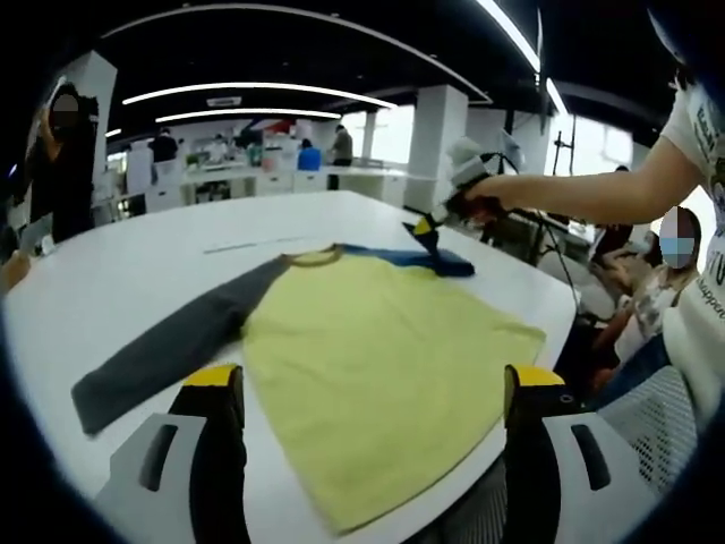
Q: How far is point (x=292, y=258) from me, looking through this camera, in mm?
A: Along the camera's viewing axis, point (x=292, y=258) is 448 mm out.
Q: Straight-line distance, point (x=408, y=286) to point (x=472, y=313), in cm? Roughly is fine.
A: Between point (x=408, y=286) and point (x=472, y=313), the distance is 12 cm.
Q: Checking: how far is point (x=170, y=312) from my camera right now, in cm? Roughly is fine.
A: From the viewpoint of this photo, point (x=170, y=312) is 26 cm away.
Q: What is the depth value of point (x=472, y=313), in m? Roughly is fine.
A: From the viewpoint of this photo, point (x=472, y=313) is 0.35 m away.
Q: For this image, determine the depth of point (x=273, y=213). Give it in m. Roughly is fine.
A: The distance from the camera to point (x=273, y=213) is 0.75 m.
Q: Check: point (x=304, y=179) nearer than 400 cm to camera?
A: Yes
